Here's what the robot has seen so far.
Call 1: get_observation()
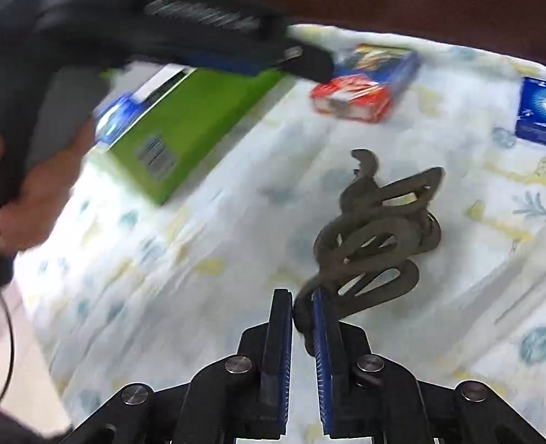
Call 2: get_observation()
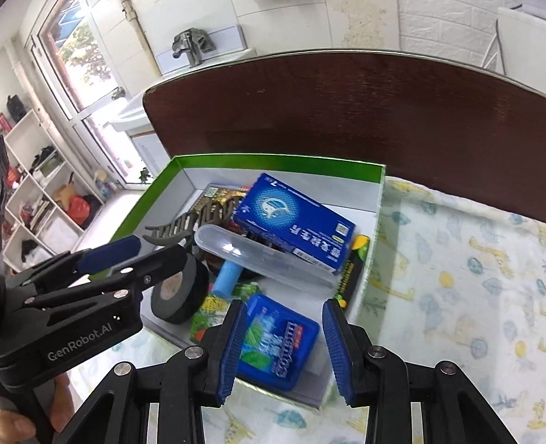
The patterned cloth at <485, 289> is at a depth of 16.2 cm.
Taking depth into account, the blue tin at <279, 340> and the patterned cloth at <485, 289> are 20.3 cm apart.
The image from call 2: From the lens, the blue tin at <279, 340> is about 13.7 cm away.
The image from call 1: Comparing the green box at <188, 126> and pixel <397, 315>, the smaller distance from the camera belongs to pixel <397, 315>.
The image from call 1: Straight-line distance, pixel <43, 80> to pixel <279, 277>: 14.6 cm.
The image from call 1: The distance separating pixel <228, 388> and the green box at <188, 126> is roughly 22.4 cm.
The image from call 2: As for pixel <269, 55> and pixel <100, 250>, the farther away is pixel <269, 55>.
